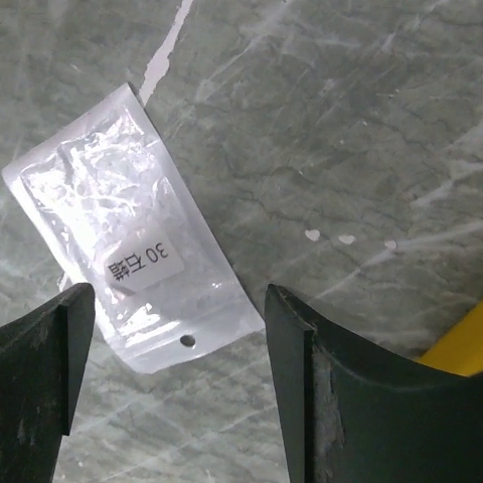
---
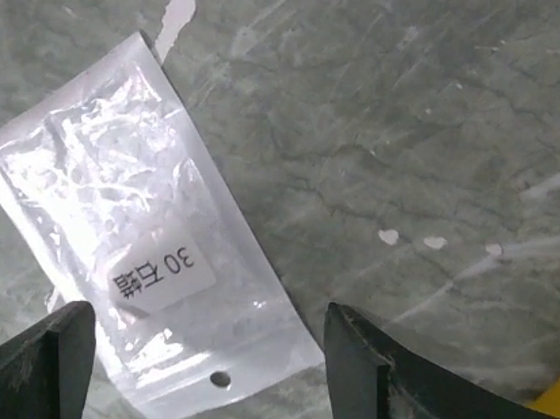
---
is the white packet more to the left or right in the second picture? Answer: left
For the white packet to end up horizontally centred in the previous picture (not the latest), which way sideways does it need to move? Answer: right
